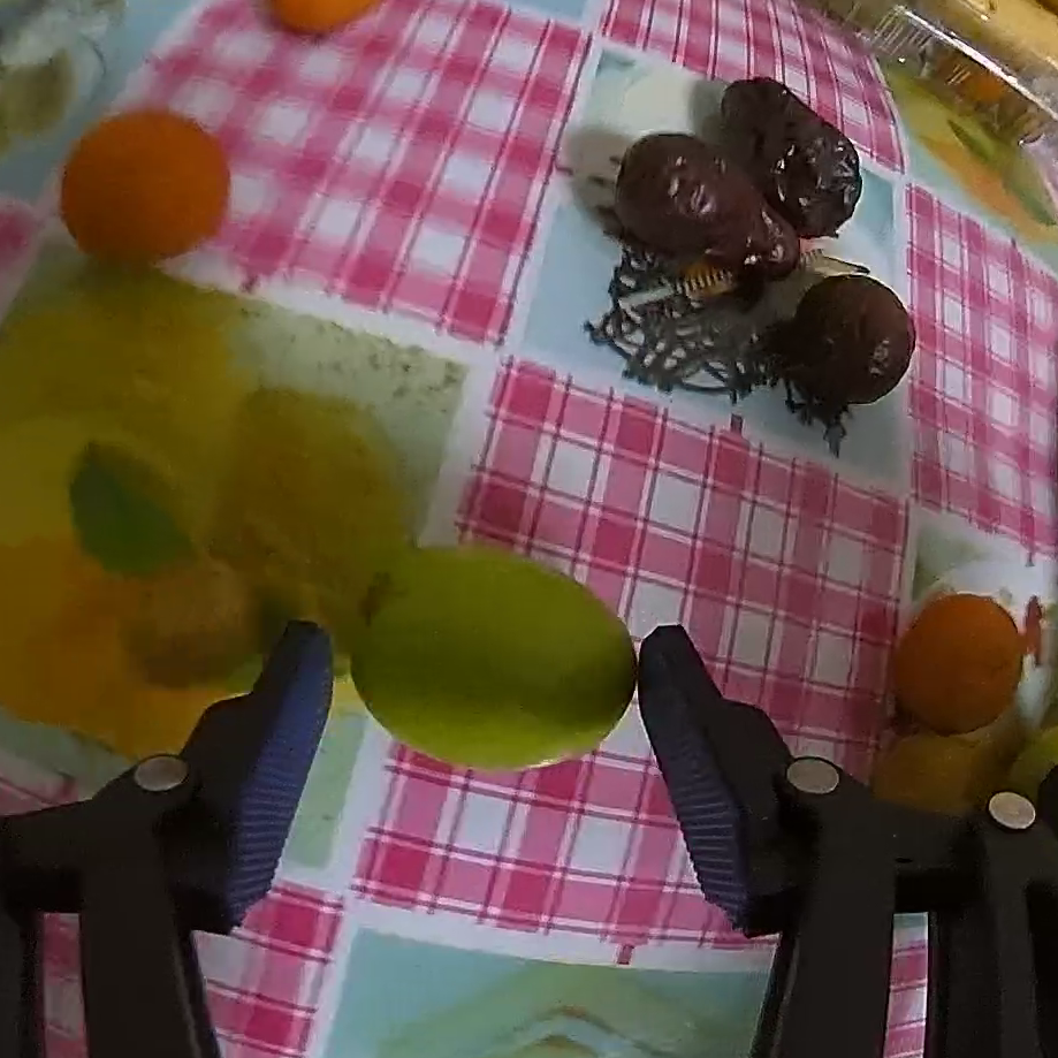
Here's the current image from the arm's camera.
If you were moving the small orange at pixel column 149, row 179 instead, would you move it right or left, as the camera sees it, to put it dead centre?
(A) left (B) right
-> B
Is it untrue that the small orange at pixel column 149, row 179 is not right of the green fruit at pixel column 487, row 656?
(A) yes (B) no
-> B
